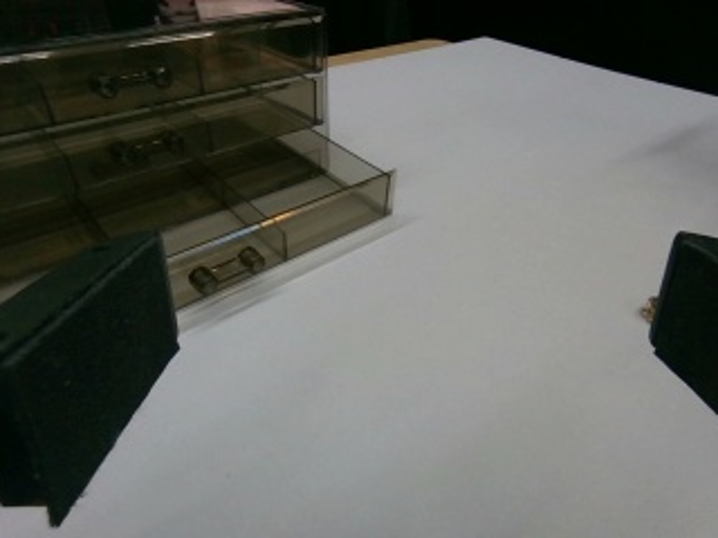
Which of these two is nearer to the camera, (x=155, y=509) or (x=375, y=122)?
(x=155, y=509)

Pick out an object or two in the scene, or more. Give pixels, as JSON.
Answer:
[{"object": "open drawer", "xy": [238, 225]}]

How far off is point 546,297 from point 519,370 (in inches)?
2.22

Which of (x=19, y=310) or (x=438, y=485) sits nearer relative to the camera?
(x=19, y=310)

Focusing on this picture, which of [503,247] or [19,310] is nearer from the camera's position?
[19,310]

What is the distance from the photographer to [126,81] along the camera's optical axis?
0.759 ft

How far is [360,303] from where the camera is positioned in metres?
0.242

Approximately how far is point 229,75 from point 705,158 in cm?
37.8

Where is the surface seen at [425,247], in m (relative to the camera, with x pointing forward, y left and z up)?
(0.281, -0.038, 0.012)

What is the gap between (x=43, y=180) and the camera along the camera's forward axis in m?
0.234

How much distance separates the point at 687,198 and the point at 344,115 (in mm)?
282

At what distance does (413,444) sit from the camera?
0.180 m

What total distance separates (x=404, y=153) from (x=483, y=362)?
213mm

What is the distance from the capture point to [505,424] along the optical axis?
0.187 m

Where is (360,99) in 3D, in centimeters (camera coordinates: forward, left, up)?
(47.4, -0.1, 16.5)

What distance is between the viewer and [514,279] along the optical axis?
0.261 metres

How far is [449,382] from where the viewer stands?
0.669 feet

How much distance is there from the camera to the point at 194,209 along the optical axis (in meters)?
0.295
